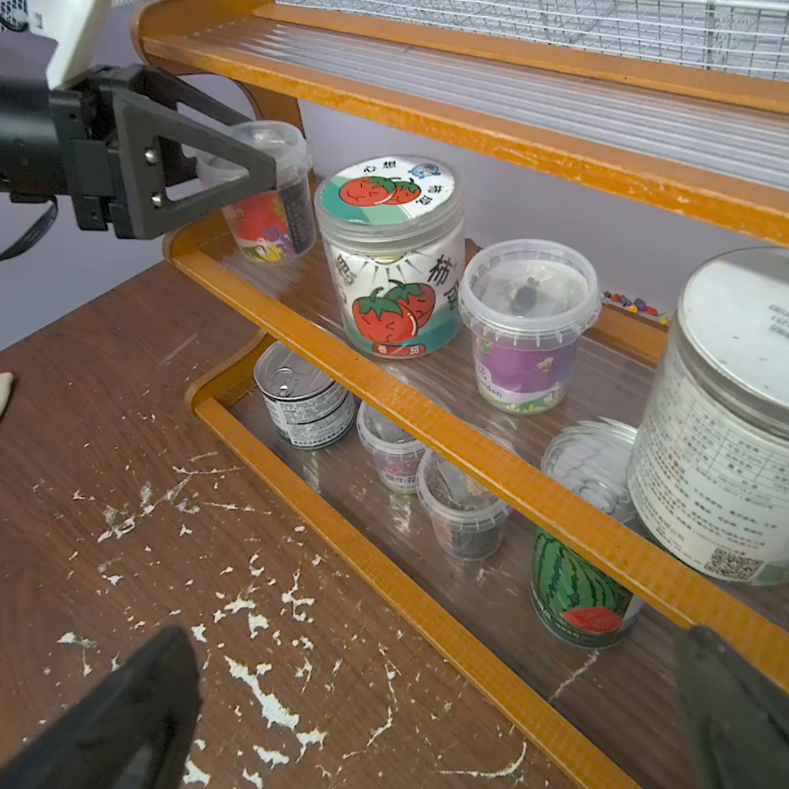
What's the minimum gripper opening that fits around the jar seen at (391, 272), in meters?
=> 0.074 meters
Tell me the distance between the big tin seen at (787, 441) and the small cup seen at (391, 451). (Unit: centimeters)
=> 25.1 centimeters
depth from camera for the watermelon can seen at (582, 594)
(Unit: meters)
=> 0.279 meters
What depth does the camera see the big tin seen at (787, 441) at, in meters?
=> 0.156 meters
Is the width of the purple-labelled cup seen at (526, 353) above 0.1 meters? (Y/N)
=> N
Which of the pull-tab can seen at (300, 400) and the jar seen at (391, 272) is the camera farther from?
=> the pull-tab can
